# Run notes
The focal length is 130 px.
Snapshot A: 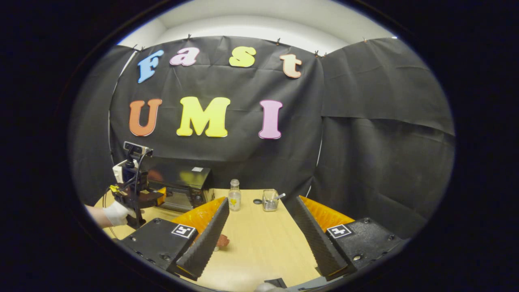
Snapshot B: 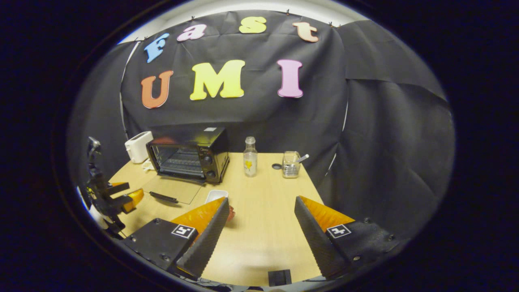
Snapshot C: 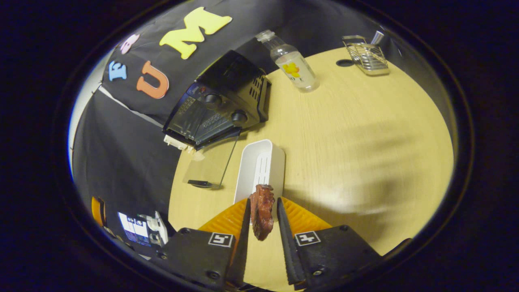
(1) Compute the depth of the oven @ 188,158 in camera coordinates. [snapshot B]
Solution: Approx. 58.3 cm.
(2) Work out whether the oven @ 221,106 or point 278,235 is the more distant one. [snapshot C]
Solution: The oven @ 221,106.
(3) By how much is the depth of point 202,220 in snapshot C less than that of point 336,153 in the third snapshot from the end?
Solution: 45.8 cm.
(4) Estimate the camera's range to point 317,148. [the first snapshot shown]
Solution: Approx. 96.2 cm.
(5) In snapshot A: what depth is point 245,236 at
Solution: Approx. 42.0 cm.
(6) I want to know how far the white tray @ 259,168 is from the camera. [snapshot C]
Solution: Approx. 25.2 cm.
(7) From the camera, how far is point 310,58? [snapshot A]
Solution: Approx. 82.8 cm.
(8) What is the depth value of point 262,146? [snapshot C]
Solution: Approx. 24.5 cm.
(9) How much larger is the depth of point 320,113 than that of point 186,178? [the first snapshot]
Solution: Approx. 41.0 cm.
